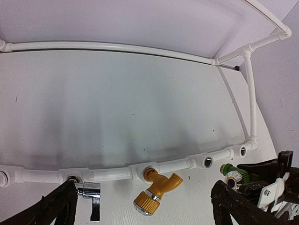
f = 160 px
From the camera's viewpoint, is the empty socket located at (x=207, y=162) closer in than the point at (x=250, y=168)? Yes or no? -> No.
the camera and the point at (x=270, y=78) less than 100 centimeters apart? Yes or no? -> Yes.
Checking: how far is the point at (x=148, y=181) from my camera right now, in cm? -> 29.3 centimeters.
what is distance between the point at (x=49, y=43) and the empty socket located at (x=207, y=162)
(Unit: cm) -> 59.4 centimeters.
